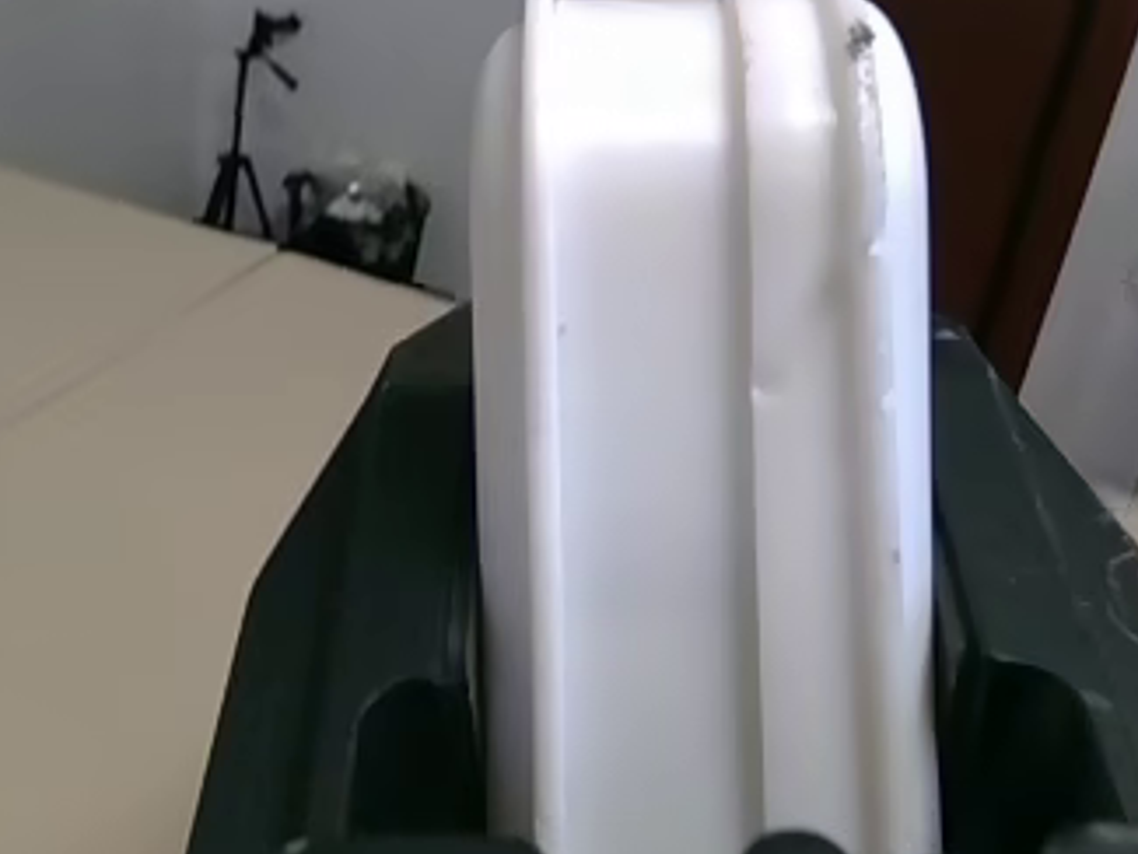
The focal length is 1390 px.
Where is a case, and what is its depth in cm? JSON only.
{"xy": [716, 421], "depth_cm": 8.5}
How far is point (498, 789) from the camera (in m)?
0.09
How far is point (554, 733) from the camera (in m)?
0.08
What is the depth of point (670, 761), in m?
0.08
